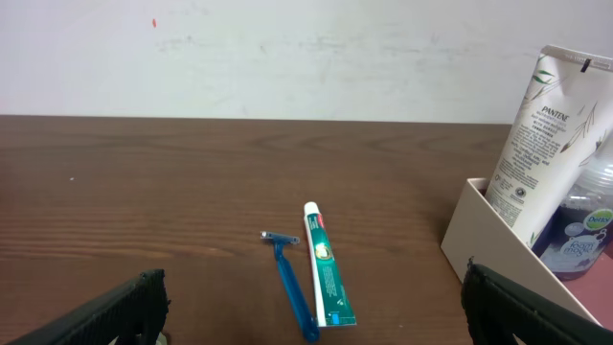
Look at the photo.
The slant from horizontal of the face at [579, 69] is 81 degrees.
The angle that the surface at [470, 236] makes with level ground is 88 degrees.
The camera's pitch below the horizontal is 33 degrees.
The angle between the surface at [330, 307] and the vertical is 80 degrees.
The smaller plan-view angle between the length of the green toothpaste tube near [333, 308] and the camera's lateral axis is 81 degrees.
